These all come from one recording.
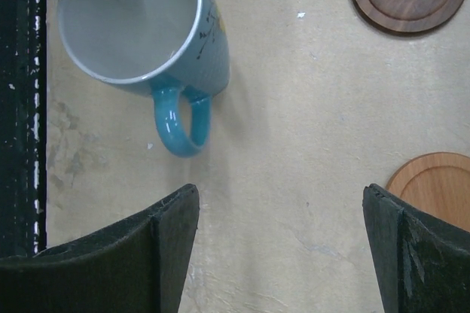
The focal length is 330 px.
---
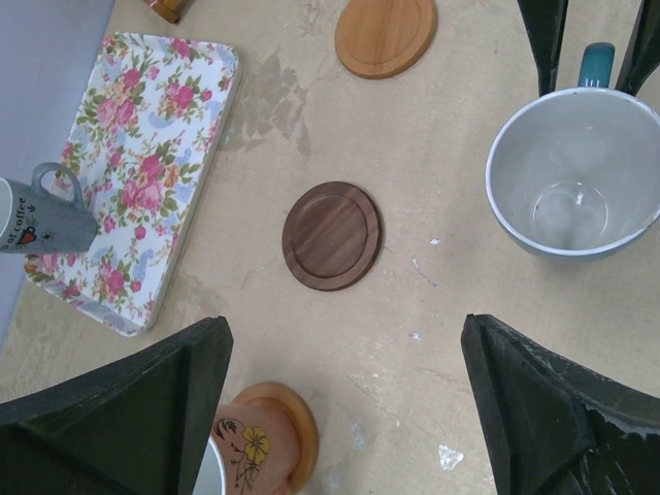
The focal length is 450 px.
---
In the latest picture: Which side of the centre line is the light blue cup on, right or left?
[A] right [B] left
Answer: A
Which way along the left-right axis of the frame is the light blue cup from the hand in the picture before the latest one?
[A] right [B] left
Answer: B
